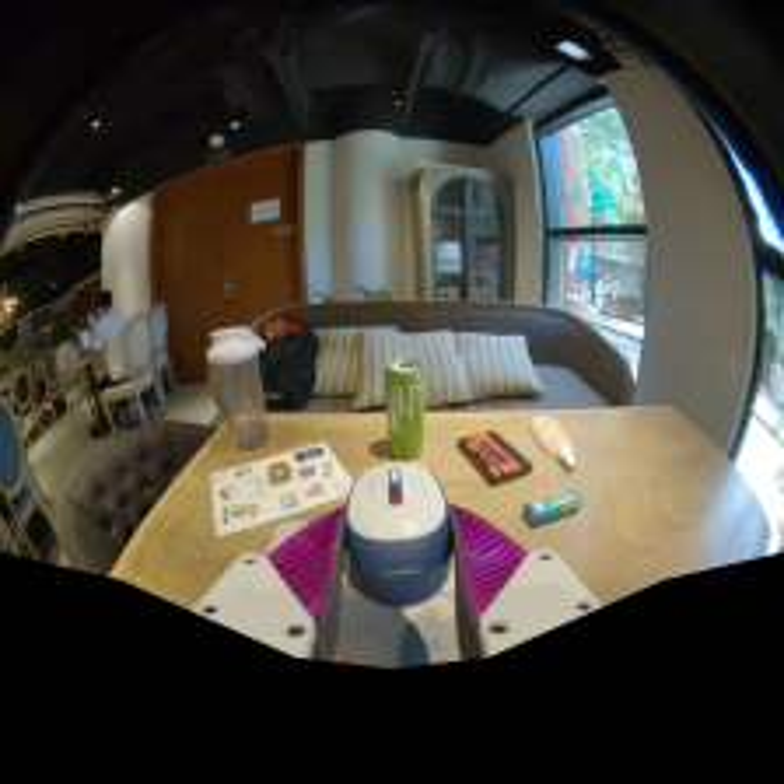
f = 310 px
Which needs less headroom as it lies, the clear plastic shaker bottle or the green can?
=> the green can
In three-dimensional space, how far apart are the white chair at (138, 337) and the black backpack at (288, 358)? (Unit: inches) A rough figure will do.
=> about 68in
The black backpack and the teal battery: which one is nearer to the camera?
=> the teal battery
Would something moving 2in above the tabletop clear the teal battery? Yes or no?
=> yes
